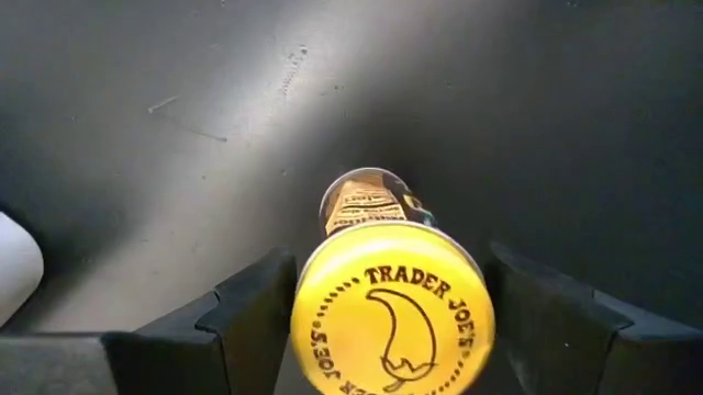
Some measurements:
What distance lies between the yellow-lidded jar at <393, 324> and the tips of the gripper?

About 3.4 cm

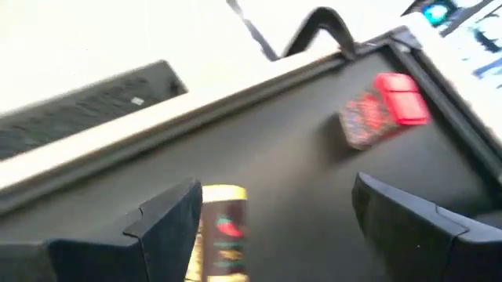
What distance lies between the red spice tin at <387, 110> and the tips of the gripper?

About 23.0 cm

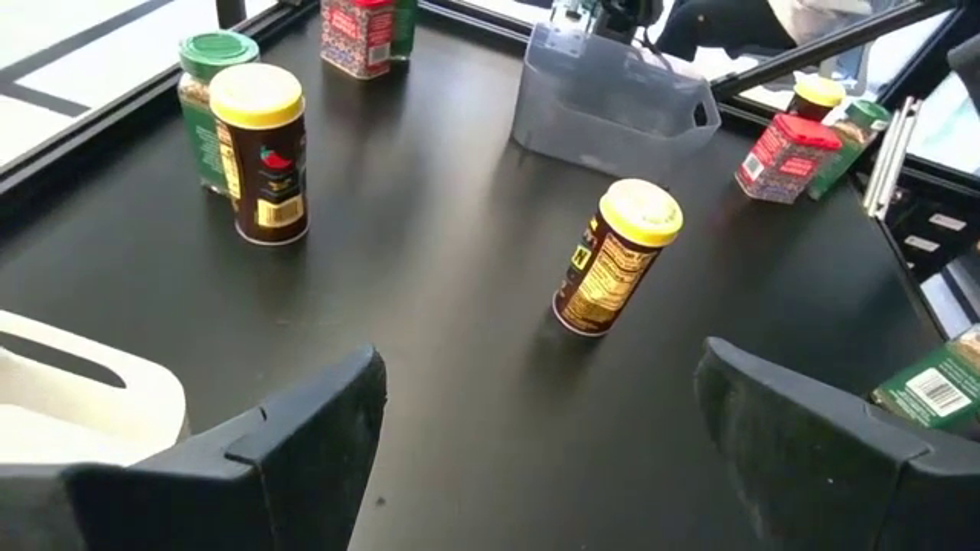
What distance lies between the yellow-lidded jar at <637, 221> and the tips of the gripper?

About 22.5 cm

